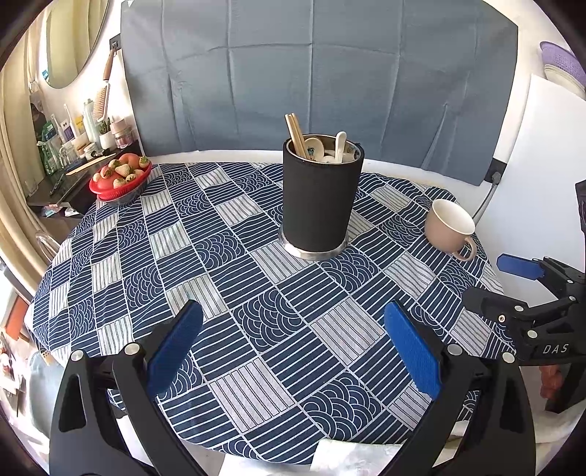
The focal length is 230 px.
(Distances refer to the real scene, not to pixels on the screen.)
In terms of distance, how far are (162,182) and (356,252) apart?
49.9cm

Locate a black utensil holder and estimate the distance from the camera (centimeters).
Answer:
[319,200], 27.7 centimeters

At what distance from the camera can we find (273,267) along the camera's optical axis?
33.9 cm

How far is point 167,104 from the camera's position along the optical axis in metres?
0.516

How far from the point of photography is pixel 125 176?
417 millimetres

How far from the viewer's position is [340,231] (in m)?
0.332

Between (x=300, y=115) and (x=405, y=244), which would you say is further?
(x=300, y=115)

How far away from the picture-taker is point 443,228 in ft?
1.067

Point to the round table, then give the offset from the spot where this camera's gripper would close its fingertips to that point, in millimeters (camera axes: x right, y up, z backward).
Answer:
[220, 264], offset (-112, -6, -209)

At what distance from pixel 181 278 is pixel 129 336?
0.414 ft

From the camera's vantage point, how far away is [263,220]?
41.3 centimetres

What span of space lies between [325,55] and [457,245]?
0.499 meters

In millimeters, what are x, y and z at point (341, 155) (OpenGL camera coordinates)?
(70, 118, -301)

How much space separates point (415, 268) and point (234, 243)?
1.016ft

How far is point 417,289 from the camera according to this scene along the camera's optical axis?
1.018 ft

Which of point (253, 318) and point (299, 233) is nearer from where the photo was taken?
point (253, 318)

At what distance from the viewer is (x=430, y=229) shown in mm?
356

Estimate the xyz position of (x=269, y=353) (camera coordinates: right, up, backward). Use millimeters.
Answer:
(-27, -139, -247)

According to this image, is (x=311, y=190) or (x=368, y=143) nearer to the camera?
(x=311, y=190)
